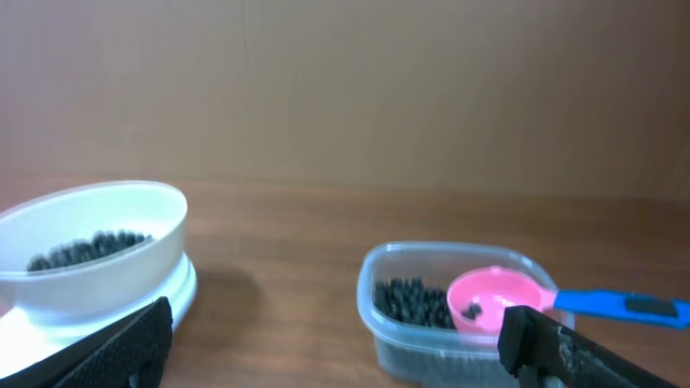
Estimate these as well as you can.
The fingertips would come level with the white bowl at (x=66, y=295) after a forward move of 13.0 centimeters.
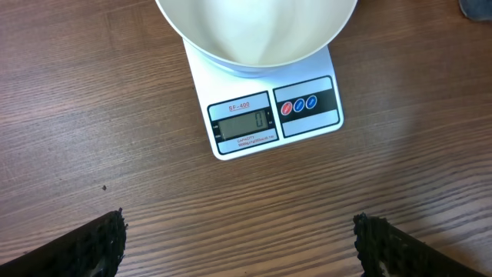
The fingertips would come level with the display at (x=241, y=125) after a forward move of 17.8 centimeters.
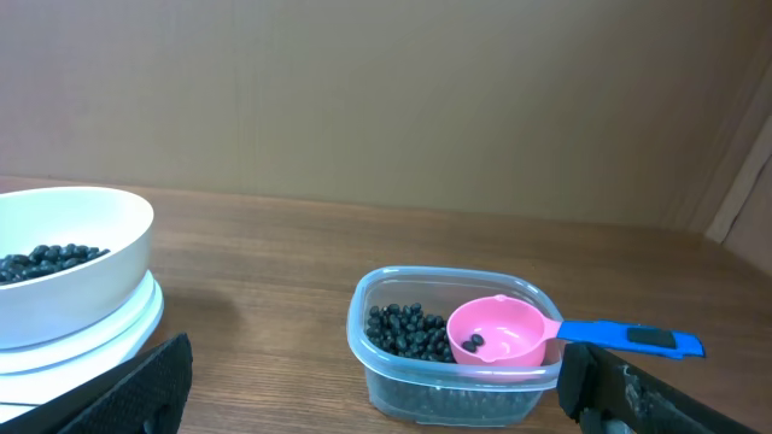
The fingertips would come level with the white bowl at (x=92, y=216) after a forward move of 26.1 centimeters.
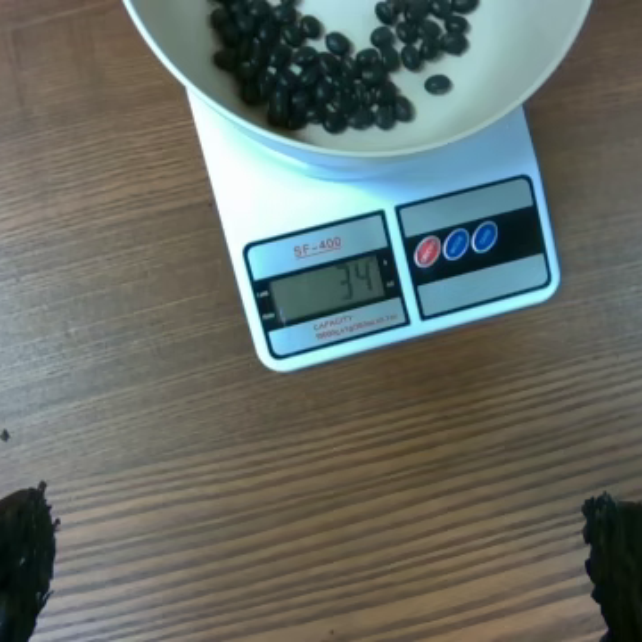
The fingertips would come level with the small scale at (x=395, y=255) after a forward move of 18.8 centimeters.
